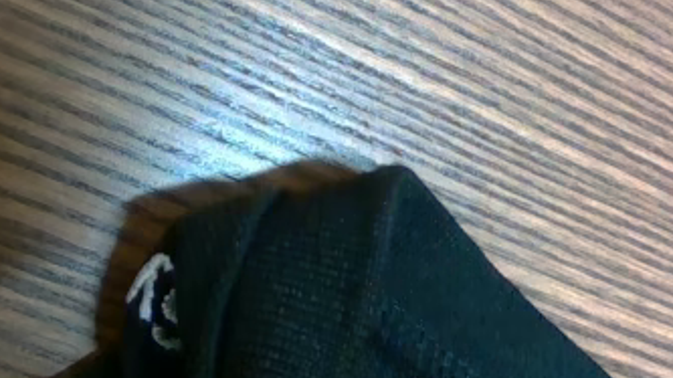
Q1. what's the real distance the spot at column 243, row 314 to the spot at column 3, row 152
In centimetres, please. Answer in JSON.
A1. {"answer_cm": 4.1}

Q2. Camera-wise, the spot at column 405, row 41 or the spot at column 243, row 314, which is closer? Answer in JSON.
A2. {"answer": "spot at column 243, row 314"}

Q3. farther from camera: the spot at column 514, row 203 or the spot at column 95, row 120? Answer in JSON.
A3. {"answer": "spot at column 514, row 203"}

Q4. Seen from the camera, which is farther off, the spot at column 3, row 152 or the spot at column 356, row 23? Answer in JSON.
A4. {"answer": "spot at column 356, row 23"}

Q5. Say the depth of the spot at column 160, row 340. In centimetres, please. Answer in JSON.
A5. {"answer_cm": 8.9}

